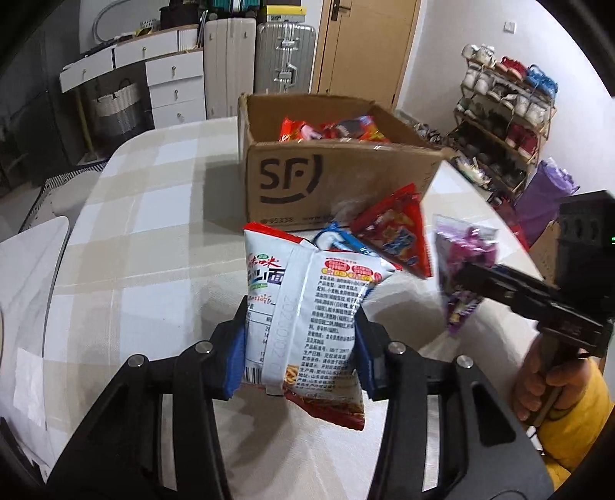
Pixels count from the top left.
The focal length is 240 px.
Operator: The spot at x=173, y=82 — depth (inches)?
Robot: 47.1 inches
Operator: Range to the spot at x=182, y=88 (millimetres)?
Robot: 1258 millimetres
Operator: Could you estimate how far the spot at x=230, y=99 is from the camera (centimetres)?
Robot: 148.6 centimetres
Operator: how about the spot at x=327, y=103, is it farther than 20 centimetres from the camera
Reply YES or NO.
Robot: YES
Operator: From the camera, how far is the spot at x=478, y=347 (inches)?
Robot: 7.5 inches
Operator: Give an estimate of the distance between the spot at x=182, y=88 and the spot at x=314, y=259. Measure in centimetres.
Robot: 179.5 centimetres
